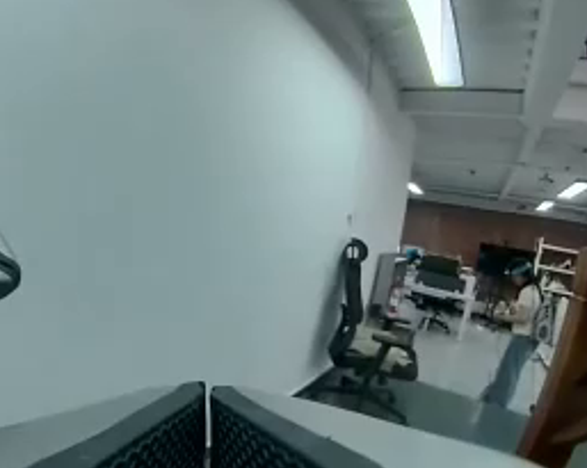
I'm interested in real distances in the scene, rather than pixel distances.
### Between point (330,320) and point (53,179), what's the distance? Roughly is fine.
2.1 m

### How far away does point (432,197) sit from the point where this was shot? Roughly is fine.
6.5 m

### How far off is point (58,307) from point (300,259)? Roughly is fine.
1.3 m

